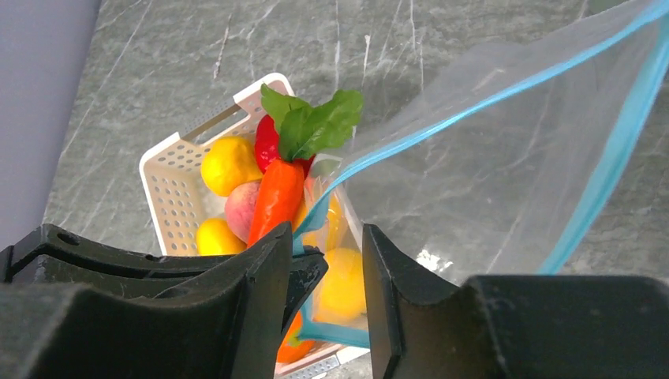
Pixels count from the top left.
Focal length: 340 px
Q: If a person nudged the carrot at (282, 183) into line with the gripper, toward which side of the image would they nudge it?
A: right
Q: Lateral avoidance of the red pepper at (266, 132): which direction should the gripper move?
A: right
